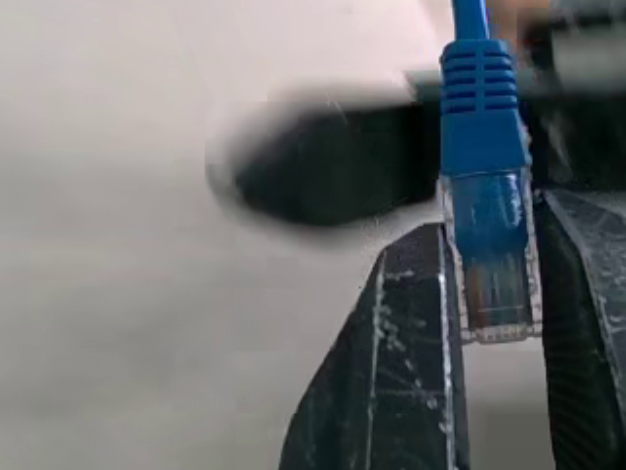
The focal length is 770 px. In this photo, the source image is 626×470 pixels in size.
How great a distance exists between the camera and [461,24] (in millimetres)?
127

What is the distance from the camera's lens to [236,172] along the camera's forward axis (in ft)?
0.488

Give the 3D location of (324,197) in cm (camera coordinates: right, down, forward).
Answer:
(0.3, -0.7, 15.2)

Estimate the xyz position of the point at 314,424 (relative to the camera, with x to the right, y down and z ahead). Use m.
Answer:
(0.000, 0.016, 0.068)

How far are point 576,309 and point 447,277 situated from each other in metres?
0.013

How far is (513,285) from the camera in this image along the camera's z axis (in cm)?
9.8

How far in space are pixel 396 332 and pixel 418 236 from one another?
26 mm

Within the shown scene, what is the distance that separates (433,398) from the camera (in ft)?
0.207

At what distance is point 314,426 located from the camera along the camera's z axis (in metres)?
0.068

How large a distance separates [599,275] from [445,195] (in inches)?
1.41

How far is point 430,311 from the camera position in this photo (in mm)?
71

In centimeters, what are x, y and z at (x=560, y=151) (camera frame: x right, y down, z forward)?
(5.8, -2.0, 17.4)

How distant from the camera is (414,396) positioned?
0.063 metres

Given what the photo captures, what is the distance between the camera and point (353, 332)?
0.073 meters

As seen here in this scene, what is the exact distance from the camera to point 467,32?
0.125 metres
